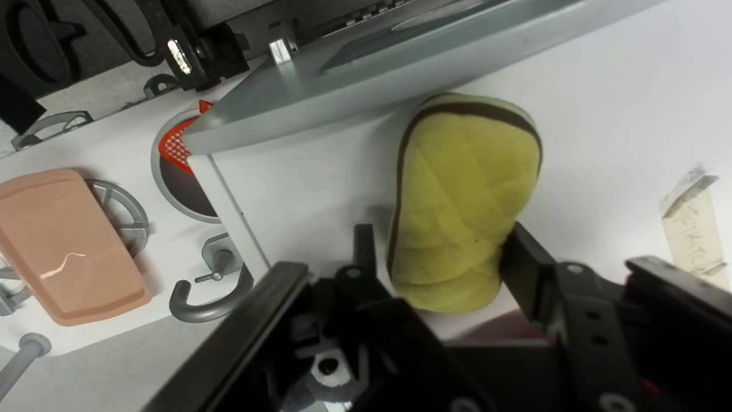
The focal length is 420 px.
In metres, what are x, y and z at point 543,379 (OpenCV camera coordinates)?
(0.037, 0.036, 0.087)

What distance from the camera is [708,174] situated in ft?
0.657

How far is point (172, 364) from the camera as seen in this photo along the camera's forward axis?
120.8 centimetres

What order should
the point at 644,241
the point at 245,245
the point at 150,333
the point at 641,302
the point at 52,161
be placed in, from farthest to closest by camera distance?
the point at 150,333
the point at 52,161
the point at 644,241
the point at 245,245
the point at 641,302

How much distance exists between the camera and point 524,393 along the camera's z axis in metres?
0.083

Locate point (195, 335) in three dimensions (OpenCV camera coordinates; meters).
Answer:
(-0.473, 0.364, 1.176)

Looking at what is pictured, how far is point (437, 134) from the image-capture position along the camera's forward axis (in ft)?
0.465

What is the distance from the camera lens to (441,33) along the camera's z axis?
0.145 metres

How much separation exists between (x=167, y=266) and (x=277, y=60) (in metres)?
0.421

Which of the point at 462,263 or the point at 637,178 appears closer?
the point at 462,263

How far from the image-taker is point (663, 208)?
20.6cm

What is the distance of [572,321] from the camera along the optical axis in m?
0.096

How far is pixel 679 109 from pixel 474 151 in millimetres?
116

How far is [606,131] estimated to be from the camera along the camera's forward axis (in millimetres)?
188

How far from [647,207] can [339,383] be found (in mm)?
169

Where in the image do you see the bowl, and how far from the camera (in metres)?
(502, 329), 0.229 metres

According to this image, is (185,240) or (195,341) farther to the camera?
(195,341)
